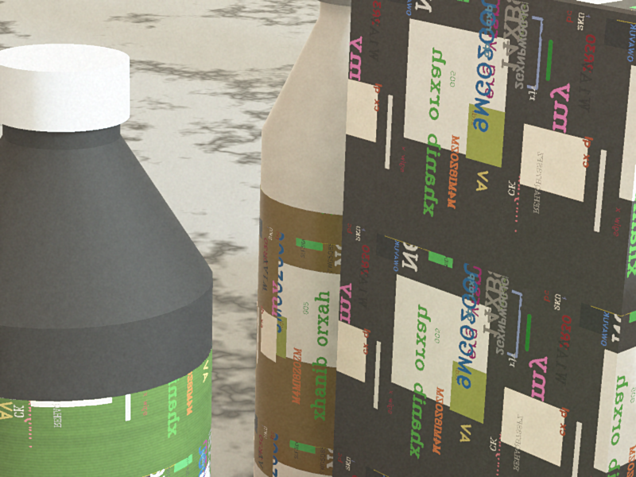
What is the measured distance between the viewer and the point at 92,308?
34.7cm

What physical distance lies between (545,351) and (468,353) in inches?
1.01

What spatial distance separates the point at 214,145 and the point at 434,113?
1.778 ft

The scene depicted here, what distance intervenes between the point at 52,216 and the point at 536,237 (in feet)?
0.391

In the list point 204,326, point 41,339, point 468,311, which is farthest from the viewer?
point 468,311

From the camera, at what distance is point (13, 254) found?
0.349 m

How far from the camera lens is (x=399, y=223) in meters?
0.430

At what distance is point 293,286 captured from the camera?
0.482 m

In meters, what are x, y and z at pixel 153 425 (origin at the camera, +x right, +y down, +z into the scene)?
(-0.036, 0.041, 0.361)

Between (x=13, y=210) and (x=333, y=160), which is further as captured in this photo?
(x=333, y=160)

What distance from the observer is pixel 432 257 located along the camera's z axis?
424 millimetres

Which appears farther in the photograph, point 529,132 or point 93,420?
point 529,132

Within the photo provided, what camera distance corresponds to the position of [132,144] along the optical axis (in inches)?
37.14

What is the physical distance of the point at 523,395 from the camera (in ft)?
1.345

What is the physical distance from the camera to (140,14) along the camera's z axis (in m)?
1.336

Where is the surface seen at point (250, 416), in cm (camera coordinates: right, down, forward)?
(-2.4, 6.4, 58.7)

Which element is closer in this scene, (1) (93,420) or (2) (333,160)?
(1) (93,420)

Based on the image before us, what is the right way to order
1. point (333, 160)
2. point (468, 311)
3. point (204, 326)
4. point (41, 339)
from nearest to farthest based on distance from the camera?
point (41, 339) < point (204, 326) < point (468, 311) < point (333, 160)

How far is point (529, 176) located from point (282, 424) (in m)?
0.139

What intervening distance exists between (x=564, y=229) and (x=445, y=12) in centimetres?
6.2

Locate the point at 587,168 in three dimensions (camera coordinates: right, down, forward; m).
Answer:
(0.063, -0.016, 0.382)

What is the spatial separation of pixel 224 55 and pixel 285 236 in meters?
0.727

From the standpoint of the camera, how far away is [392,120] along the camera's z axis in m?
0.425
